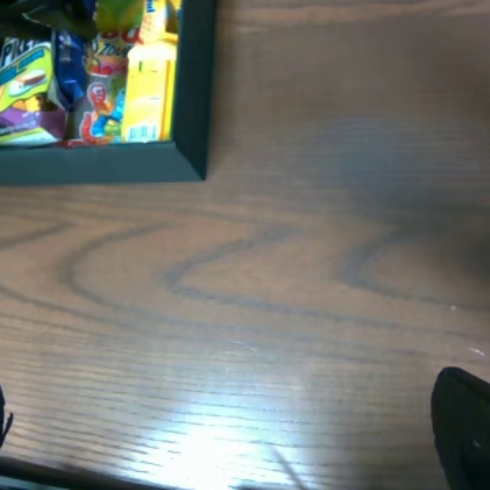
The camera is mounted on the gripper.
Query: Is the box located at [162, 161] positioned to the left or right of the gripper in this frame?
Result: Left.
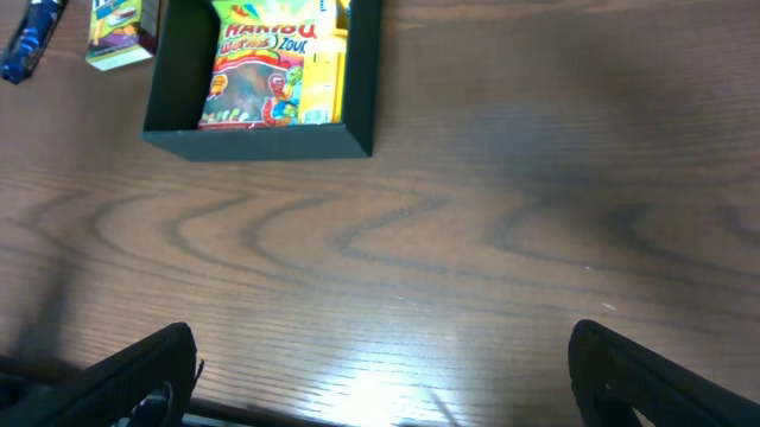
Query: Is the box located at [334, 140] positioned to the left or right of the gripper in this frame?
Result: Left.
